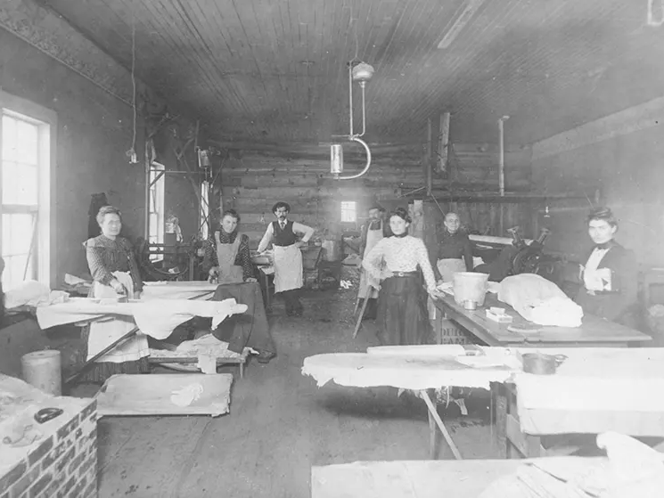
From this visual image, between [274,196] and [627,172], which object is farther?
[274,196]

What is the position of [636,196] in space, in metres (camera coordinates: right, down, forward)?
(6.14, -1.06, 9.42)

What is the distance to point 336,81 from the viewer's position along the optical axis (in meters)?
8.55

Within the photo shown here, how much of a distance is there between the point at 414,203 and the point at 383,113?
2724mm

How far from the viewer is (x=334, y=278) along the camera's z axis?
13.7m

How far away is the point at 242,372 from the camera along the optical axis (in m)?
5.73

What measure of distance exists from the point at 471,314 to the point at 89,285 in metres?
4.69

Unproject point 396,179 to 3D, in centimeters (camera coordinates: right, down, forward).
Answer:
(202, -218, 1471)

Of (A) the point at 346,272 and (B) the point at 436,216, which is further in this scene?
(A) the point at 346,272

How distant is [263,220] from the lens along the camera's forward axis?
1458 cm

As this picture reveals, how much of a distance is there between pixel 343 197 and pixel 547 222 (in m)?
5.91

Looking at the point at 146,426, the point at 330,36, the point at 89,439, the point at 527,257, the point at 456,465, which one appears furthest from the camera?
the point at 527,257

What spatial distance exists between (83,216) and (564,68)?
7.80m

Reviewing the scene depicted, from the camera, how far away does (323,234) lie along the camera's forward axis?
574 inches

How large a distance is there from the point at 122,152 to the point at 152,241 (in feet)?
7.90

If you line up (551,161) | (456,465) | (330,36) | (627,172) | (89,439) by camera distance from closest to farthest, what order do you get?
(456,465)
(89,439)
(330,36)
(627,172)
(551,161)

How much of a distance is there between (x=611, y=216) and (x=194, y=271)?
683 cm

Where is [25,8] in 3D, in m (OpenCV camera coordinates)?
(-3.29, -2.58, 5.04)

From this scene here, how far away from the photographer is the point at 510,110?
34.9ft

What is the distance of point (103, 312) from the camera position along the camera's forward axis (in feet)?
15.1

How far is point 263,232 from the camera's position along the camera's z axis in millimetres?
14514

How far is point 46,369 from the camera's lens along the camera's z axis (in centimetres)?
444

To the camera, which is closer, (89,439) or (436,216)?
(89,439)
